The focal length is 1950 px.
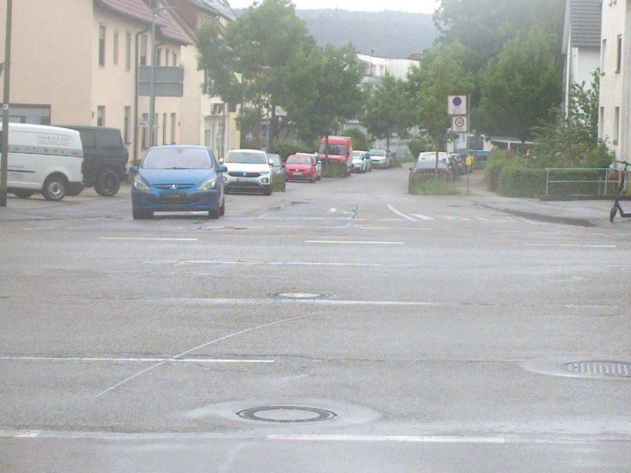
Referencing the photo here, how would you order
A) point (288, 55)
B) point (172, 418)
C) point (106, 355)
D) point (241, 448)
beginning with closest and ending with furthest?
point (241, 448) → point (172, 418) → point (106, 355) → point (288, 55)

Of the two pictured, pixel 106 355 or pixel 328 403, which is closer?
pixel 328 403

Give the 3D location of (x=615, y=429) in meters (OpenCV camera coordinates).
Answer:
(2.02, 1.29, 13.07)

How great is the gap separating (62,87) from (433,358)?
168ft

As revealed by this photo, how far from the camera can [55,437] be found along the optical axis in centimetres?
1250

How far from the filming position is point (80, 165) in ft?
158

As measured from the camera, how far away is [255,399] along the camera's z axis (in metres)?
14.2

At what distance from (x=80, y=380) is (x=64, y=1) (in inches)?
2068

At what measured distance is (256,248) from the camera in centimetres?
2683

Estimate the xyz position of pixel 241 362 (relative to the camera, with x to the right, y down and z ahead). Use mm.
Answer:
(-605, 1029, 16075)

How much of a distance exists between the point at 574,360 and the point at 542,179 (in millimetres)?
59564

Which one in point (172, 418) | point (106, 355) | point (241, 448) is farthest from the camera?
point (106, 355)

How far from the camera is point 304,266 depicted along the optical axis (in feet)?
80.6

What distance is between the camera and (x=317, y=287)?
71.7 feet

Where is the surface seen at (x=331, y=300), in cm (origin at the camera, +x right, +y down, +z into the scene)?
(17, 67, 2071)

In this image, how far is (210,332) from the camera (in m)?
17.9

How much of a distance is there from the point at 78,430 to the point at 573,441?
3.23m

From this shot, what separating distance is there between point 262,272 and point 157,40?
5579cm

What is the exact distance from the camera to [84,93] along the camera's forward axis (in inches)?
2609

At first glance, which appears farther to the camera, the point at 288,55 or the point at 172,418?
the point at 288,55

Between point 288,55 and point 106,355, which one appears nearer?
point 106,355

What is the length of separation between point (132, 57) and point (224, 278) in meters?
50.5

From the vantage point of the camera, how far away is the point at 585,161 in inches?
2963
